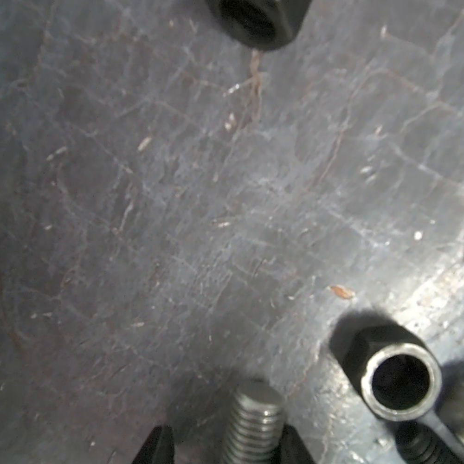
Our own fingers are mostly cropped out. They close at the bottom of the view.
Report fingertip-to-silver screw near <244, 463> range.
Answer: 1.5 centimeters.
